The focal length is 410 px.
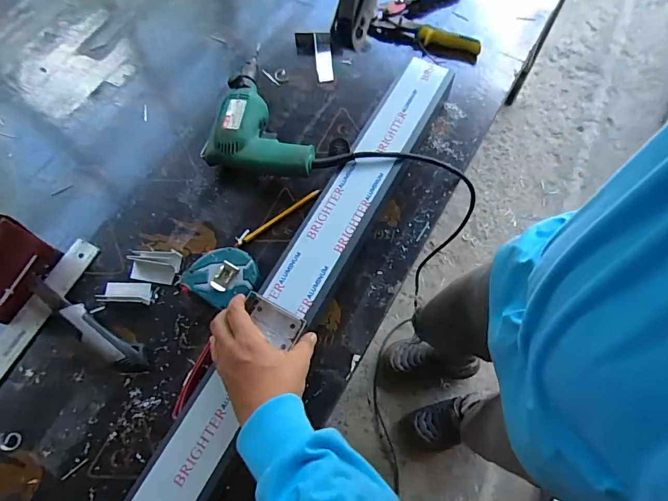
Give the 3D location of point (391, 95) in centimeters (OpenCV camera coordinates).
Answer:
(8.6, -23.2, 61.9)

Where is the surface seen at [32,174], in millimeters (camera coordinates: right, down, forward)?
(-460, -117, 633)

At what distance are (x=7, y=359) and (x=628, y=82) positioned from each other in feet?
6.750

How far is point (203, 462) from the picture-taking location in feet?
1.411

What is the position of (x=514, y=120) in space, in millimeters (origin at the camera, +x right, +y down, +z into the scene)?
(684, -493, 1571)

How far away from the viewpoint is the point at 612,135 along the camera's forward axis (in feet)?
4.989

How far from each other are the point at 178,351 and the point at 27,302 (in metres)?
0.220

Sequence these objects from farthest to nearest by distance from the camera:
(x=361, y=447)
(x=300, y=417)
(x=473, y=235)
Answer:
1. (x=473, y=235)
2. (x=361, y=447)
3. (x=300, y=417)

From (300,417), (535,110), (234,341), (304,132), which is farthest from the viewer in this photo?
(535,110)

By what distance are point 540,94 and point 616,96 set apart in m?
0.279

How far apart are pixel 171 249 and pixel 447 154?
41.7cm

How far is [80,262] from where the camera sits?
0.568 m

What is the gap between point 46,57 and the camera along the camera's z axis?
0.728 metres

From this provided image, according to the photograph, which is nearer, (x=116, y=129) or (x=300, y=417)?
(x=300, y=417)

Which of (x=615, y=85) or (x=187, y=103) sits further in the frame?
(x=615, y=85)

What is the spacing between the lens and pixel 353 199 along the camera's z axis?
1.783 ft

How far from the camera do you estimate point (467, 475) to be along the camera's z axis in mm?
1133

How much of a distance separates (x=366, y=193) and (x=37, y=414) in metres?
0.483

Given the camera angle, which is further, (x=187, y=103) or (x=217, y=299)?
(x=187, y=103)

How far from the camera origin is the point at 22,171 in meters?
0.634

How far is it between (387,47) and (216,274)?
1.574ft

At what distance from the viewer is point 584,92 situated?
159.8 cm

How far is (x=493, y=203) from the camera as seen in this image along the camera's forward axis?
4.725 feet
